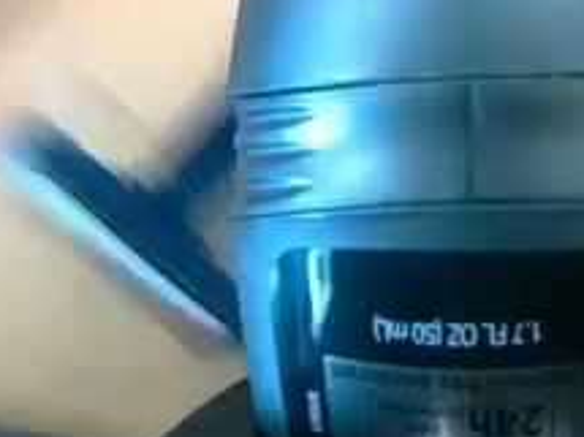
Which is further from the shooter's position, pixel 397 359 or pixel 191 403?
pixel 191 403

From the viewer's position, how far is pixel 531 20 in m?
0.068

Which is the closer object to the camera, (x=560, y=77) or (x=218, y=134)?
(x=560, y=77)

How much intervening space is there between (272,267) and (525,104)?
0.086ft

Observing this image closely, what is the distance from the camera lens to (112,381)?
0.466ft

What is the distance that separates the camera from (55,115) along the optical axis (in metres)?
0.146

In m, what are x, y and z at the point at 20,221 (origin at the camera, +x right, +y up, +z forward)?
(-0.043, -0.001, 0.145)

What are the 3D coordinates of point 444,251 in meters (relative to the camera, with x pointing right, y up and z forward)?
(0.012, -0.003, 0.069)

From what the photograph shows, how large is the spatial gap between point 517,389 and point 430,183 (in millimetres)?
18

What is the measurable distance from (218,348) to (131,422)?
0.059 ft

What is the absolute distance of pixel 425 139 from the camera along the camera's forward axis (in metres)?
0.070

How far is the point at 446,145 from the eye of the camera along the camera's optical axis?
0.069 m

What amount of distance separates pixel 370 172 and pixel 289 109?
0.033 feet

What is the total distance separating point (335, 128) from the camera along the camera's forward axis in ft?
0.241

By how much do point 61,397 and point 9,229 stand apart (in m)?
0.028

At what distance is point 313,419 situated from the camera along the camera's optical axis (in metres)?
0.077

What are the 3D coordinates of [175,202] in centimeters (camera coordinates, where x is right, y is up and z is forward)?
(-1.8, 0.2, 14.4)

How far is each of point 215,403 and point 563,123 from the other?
0.161 ft

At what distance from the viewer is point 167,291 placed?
5.63 inches

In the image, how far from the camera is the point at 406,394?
71mm

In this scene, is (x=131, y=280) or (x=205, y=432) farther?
(x=131, y=280)
